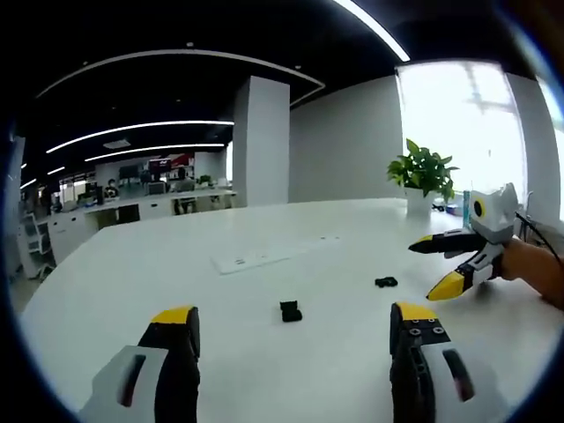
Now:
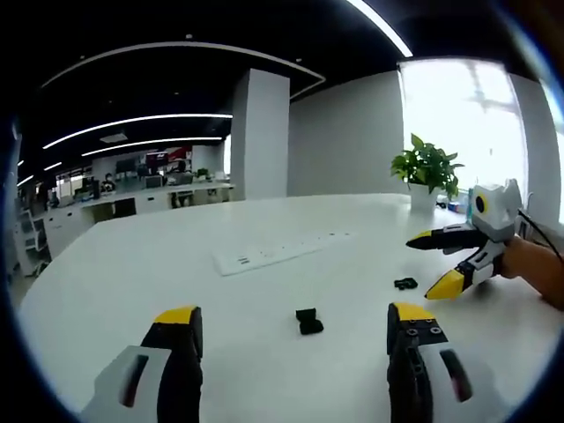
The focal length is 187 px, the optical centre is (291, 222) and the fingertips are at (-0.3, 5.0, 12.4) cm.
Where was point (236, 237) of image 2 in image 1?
[235, 241]
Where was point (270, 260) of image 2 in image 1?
[265, 261]
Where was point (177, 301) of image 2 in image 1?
[175, 302]
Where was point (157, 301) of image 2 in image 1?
[155, 303]
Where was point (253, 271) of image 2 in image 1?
[248, 271]
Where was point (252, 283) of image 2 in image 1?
[246, 280]
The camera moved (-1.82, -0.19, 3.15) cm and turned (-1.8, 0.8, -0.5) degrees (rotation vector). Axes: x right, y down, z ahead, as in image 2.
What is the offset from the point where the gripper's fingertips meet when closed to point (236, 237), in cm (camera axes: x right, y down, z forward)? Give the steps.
Same point in image 1: (235, 241)
Lens distortion: small
Without the rotation = (235, 241) rotated by (1.8, -0.8, 0.5) degrees = (232, 235)
Shift in x = 232 - 236 = -4 px, too small to triangulate
Depth ≈ 37.0 cm
Right of the camera ≈ -11.1 cm
Down from the camera ≈ 3.0 cm
From the fingertips = (right, down, depth) - fingertips = (-11.1, 3.0, 37.0) - (-0.3, 5.0, 12.4) = (-10.8, -2.0, 24.6) cm
Would closing now pinch that exact spot? no
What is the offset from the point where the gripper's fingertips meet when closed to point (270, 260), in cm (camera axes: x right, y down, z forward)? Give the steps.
Same point in image 1: (265, 261)
Lens distortion: small
Without the rotation = (265, 261) rotated by (1.8, -0.8, 0.5) degrees = (262, 255)
Shift in x = 262 - 270 = -8 px, too small to triangulate
Depth ≈ 27.9 cm
Right of the camera = (x - centre x) * depth / focal length = (270 - 291) * 27.9 / 187 = -3.1 cm
Down from the camera = (y - centre y) * depth / focal length = (260 - 222) * 27.9 / 187 = 5.7 cm
From the fingertips = (right, down, depth) - fingertips = (-3.1, 5.7, 27.9) - (-0.3, 5.0, 12.4) = (-2.8, 0.7, 15.5) cm
Would closing now pinch that exact spot? no
